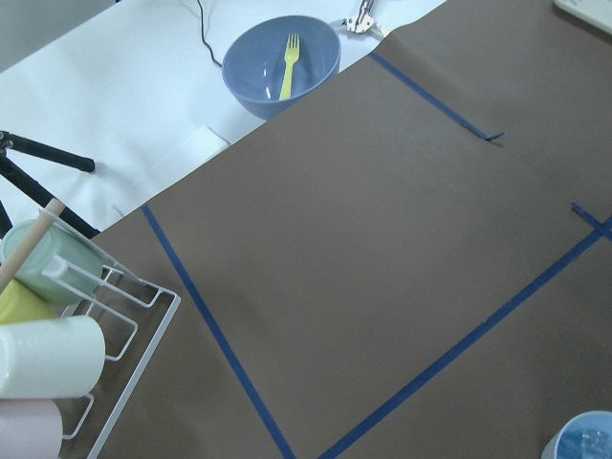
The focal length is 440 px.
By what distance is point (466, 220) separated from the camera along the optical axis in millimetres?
512

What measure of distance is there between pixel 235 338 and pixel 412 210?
25.4cm

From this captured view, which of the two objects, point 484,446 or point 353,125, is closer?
point 484,446

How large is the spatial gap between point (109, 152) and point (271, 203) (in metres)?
0.420

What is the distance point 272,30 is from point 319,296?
500mm

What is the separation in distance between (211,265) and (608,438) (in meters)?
0.426

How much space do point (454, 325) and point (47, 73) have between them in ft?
3.248

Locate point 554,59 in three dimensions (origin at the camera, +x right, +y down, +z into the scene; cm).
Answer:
(33.6, -23.3, 60.0)

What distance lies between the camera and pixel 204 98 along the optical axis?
0.842 metres

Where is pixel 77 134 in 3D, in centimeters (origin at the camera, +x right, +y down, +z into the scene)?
(-44.3, -18.9, 86.2)

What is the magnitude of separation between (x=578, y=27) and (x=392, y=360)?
0.536 meters

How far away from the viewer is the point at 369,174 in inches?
22.28

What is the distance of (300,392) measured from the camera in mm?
456

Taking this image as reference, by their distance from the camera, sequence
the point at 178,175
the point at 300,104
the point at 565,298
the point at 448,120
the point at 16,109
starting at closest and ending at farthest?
the point at 565,298, the point at 448,120, the point at 300,104, the point at 178,175, the point at 16,109

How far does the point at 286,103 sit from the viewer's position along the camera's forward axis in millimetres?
659

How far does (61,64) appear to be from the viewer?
0.975 metres

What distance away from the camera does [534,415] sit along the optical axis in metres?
0.409

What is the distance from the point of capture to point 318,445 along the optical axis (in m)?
0.430

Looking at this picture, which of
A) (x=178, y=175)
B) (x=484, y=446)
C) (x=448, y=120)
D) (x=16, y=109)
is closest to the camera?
(x=484, y=446)

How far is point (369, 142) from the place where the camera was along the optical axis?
1.937ft

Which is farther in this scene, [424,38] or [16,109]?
[16,109]

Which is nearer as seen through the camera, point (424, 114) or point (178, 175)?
point (424, 114)

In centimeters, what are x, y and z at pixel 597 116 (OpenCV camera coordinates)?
(36.0, -14.2, 54.7)
